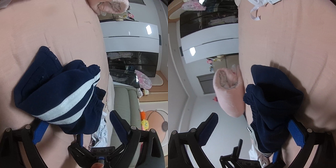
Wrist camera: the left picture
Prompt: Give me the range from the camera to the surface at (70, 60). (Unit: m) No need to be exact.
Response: 0.21

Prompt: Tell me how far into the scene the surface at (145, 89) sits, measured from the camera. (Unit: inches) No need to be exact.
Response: 54

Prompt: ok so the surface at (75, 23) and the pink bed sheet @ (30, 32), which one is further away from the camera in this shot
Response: surface at (75, 23)

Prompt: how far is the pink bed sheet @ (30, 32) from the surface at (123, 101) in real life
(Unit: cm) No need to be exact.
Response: 145

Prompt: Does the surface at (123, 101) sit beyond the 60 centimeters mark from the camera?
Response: yes

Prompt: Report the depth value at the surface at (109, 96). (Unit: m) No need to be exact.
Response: 0.96

